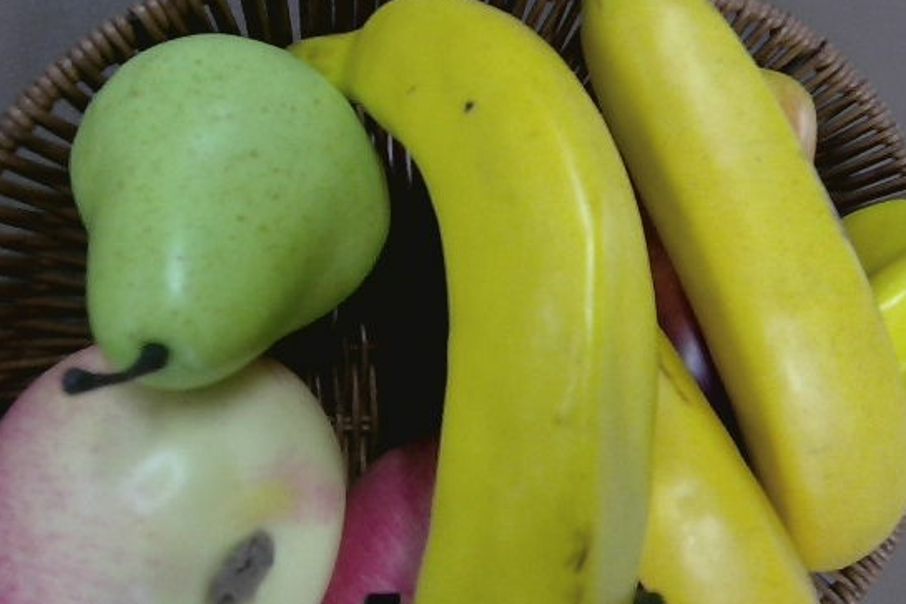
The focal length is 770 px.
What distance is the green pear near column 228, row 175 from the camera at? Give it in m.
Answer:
0.153 meters or so.
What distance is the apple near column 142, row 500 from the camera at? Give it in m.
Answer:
0.152 meters or so.
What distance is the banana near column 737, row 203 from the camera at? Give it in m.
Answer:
0.175 meters or so.
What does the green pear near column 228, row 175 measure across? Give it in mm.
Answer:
68 millimeters, roughly.
